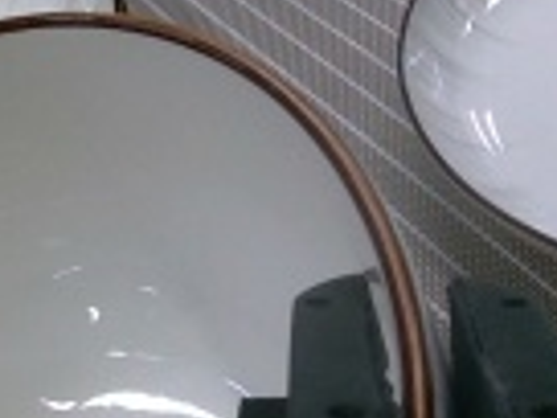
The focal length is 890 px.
depth to pixel [260, 223]: 15.6 cm
range to pixel [526, 157]: 24.7 cm
viewer distance to pixel [423, 120]: 23.6 cm
pixel [423, 268] → pixel [464, 63] length: 6.8 cm
est. distance pixel [276, 161] to pixel [526, 157]: 12.5 cm
farther item, pixel [464, 63] vs pixel [526, 329]: pixel [464, 63]
